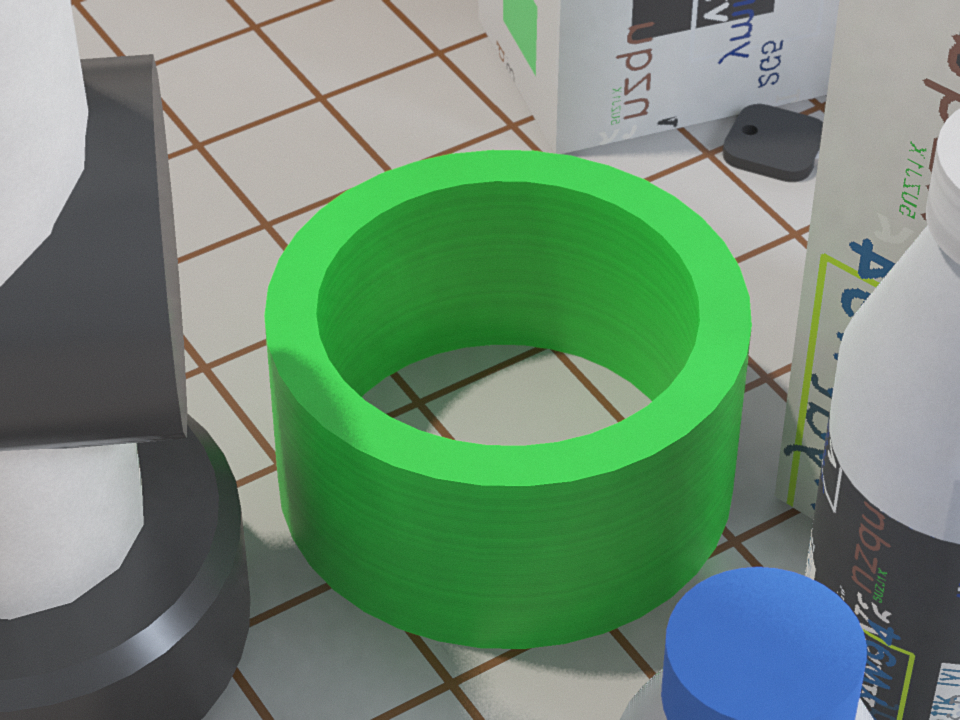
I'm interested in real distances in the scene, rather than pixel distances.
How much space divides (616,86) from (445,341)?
8.4cm

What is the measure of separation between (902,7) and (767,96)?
0.188m

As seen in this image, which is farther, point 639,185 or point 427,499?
point 639,185

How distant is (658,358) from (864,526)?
12.9cm

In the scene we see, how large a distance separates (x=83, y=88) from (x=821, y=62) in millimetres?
258

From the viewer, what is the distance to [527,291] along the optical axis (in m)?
0.530

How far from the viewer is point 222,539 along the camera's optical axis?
0.456 m

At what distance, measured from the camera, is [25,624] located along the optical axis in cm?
44.0

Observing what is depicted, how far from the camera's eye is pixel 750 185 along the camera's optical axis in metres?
0.580

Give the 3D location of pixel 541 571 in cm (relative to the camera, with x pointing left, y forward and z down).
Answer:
(-1.2, 46.5, 4.1)

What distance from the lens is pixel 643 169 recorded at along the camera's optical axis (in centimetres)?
58.5

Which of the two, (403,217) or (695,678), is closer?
(695,678)

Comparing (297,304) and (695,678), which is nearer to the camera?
(695,678)

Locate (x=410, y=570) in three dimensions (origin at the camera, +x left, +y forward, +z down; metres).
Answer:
(0.013, 0.470, 0.041)

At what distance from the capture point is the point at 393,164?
0.586 meters

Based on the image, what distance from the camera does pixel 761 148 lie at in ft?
1.919

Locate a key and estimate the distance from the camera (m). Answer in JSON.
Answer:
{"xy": [774, 143], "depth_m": 0.586}

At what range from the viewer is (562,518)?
17.90 inches
